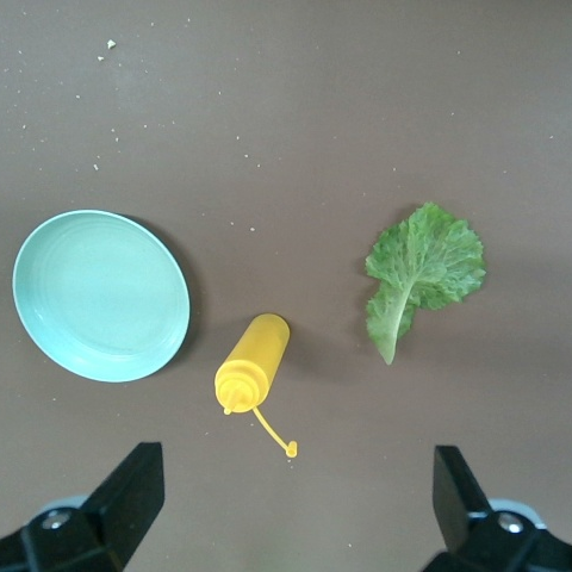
the on-screen vertical direction for getting the mint-green plate at x=100, y=294 to the yellow squeeze bottle is down
camera-frame move from the mint-green plate at x=100, y=294 to the green lettuce leaf at x=427, y=259: 36 cm right, 4 cm up and 4 cm back
From the jaws, the yellow squeeze bottle is off to the left as seen in the photo.
